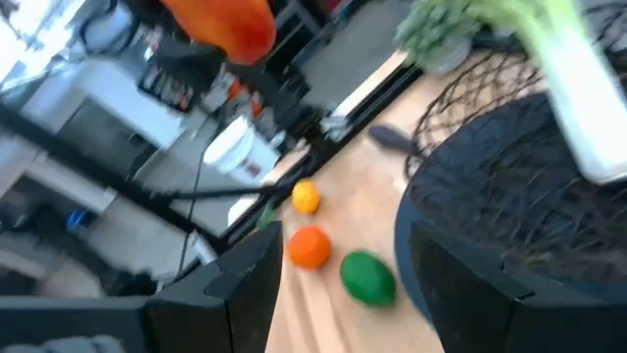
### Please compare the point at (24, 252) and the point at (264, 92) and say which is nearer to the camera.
the point at (264, 92)

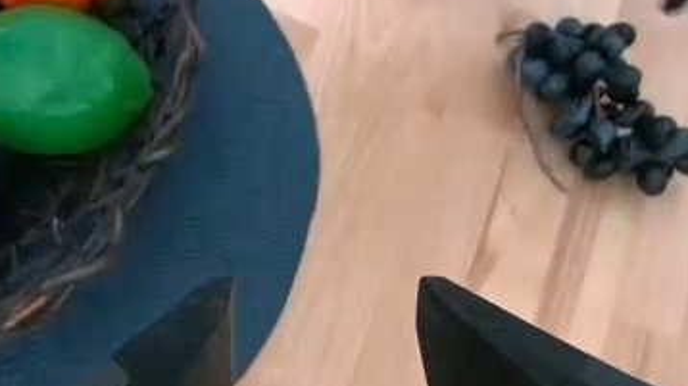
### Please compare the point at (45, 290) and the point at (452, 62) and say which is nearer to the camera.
the point at (45, 290)

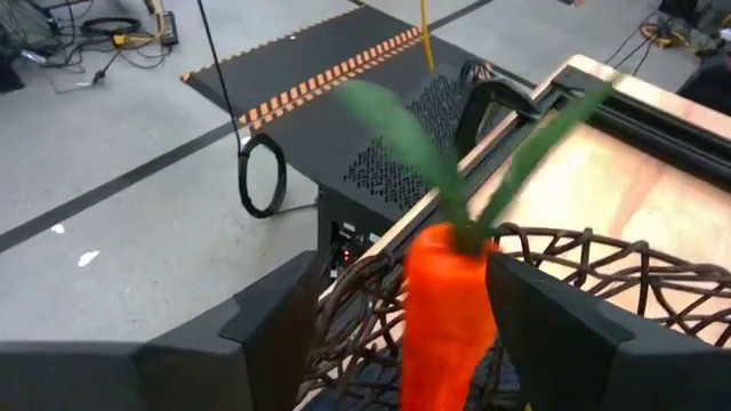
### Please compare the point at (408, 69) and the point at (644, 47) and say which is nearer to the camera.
the point at (408, 69)

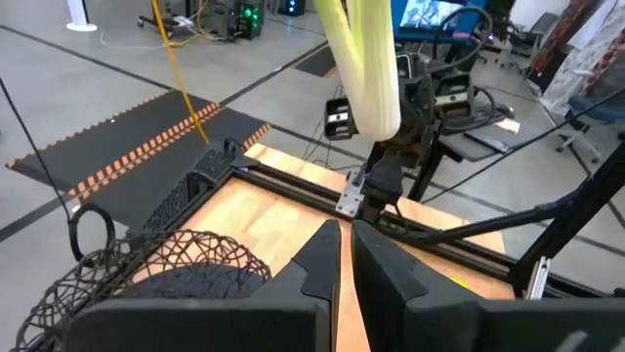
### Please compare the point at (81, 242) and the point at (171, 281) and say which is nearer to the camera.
the point at (171, 281)

